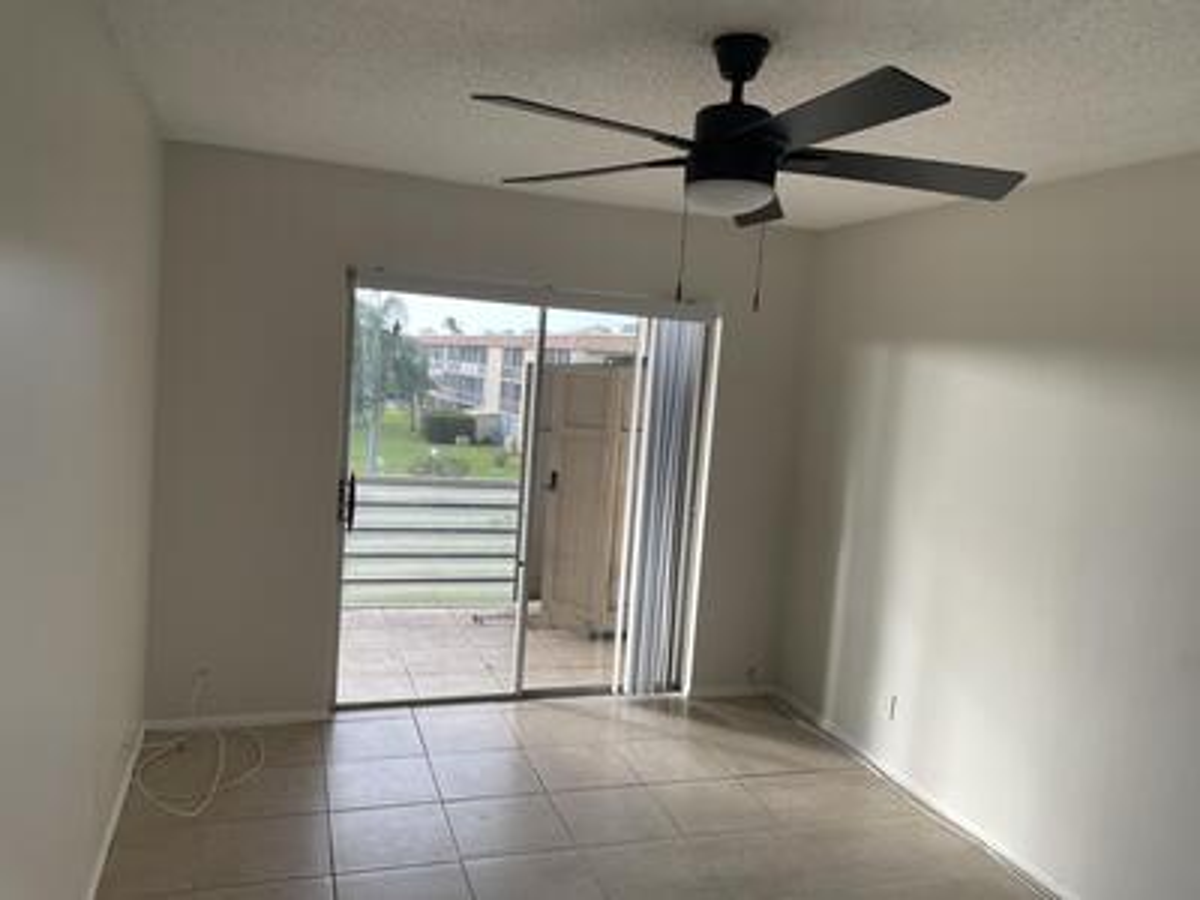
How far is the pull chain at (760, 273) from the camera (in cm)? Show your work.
Endpoints: (762, 225), (756, 312)
Actual span ≈ 21.3 cm
Span in the image = √((762 − 756)² + (312 − 225)²) = 87 px
Focal length ≈ 900 px
Distance from the camera = focal length × actual span ÷ span in the image = 900 × 21.3 ÷ 87 = 220.3 cm
